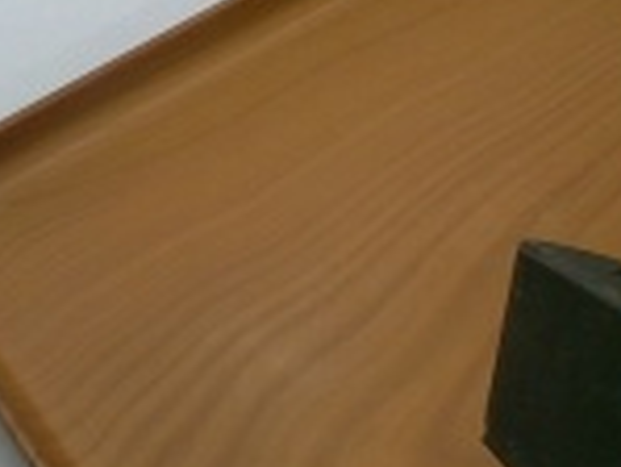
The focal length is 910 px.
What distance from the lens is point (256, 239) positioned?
0.23m

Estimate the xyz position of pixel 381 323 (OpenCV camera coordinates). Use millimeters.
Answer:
(15, 21, 219)

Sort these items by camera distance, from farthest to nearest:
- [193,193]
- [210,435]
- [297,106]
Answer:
1. [297,106]
2. [193,193]
3. [210,435]

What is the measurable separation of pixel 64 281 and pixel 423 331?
0.09 metres

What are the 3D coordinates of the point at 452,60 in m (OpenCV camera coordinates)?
(0.036, -0.046, 0.266)

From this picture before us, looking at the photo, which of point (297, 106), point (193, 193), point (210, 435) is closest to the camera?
point (210, 435)

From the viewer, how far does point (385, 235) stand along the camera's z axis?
232 millimetres

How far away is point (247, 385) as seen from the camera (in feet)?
0.67

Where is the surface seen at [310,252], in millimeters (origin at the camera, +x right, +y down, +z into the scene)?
(-1, 5, 226)

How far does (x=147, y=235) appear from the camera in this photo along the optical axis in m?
0.22

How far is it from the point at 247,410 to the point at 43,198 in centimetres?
7.4

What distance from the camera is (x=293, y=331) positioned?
21.4 cm

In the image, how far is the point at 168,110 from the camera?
0.791 feet

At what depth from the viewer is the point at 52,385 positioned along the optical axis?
0.643 ft

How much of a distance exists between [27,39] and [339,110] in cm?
8.9

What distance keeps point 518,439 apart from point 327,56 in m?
0.17

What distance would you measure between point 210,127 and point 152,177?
0.87 inches

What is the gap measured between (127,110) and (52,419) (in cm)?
8.7

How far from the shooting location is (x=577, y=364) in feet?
0.34

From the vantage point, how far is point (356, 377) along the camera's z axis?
0.692 feet

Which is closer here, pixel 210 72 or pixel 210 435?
pixel 210 435

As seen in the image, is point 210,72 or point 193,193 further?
point 210,72

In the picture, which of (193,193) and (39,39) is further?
(39,39)
